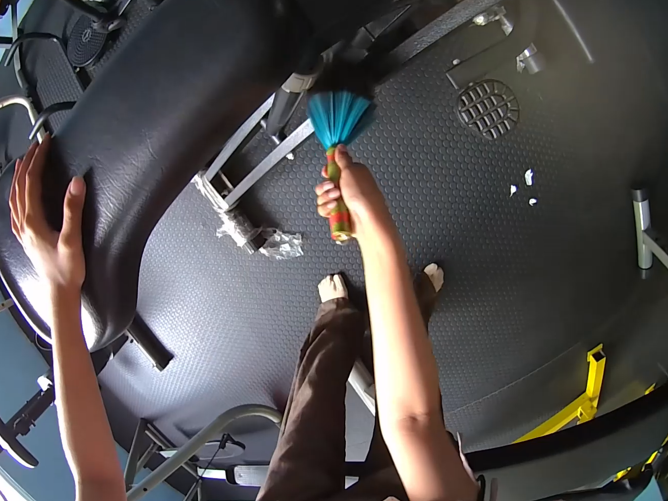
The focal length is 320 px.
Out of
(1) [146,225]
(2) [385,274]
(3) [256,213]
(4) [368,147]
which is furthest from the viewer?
(3) [256,213]

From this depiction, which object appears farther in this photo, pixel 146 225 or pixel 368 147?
pixel 368 147

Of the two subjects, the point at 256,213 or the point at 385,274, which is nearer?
the point at 385,274

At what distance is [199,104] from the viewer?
15.6 centimetres

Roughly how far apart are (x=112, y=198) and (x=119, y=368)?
1.577 metres

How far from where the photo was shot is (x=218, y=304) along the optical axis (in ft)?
3.404

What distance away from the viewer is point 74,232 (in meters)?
0.176

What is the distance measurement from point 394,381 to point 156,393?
1.501 meters

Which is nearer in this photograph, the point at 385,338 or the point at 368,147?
the point at 385,338

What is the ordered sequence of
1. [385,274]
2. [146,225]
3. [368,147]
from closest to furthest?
[146,225]
[385,274]
[368,147]

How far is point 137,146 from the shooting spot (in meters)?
0.161

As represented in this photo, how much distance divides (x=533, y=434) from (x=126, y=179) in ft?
3.841

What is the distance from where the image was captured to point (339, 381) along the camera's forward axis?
0.642 meters

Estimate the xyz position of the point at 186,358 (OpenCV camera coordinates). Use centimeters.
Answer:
(-60.6, 45.6, 115.5)

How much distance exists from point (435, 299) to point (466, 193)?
1.081ft

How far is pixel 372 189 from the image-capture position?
12.24 inches

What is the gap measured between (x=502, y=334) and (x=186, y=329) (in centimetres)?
118.7

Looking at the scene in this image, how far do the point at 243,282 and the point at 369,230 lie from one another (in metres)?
0.770

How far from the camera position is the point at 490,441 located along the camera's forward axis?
126.0 centimetres

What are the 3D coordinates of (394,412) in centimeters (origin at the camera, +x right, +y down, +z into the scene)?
(6.7, 16.5, 28.9)

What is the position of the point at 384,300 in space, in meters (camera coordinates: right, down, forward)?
(0.050, 0.049, 0.306)

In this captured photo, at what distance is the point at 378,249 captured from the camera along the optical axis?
304 mm

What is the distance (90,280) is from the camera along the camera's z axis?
21.7 centimetres
